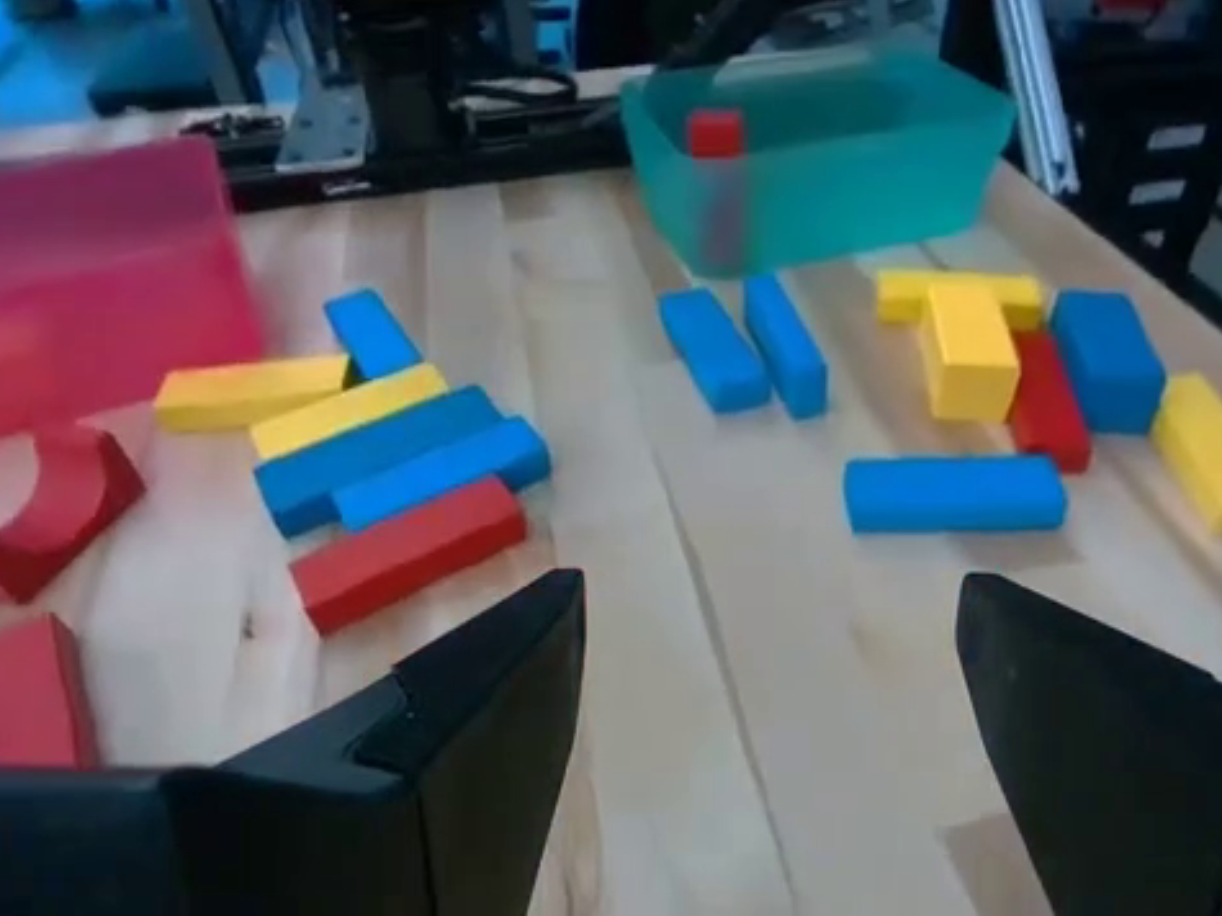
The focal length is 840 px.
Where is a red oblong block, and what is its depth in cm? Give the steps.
Pixel: (1048, 428)
Endpoints: (1010, 416), (1073, 394)
Span in the image = √((1073 − 1010)² + (416 − 394)²) = 67 px
True span ≈ 2.7 cm
Depth = focal length × true span ÷ span in the image = 840 × 2.7 ÷ 67 = 33.9 cm
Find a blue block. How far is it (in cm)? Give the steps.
Pixel: (917, 492)
Endpoints: (845, 494), (1063, 494)
Span in the image = 1063 − 845 = 218 px
True span ≈ 7.6 cm
Depth = focal length × true span ÷ span in the image = 840 × 7.6 ÷ 218 = 29.3 cm
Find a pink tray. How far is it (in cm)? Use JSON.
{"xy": [129, 281], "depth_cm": 32.9}
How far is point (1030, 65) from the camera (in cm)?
49.9
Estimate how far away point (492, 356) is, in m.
0.38
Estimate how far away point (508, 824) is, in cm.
7.5
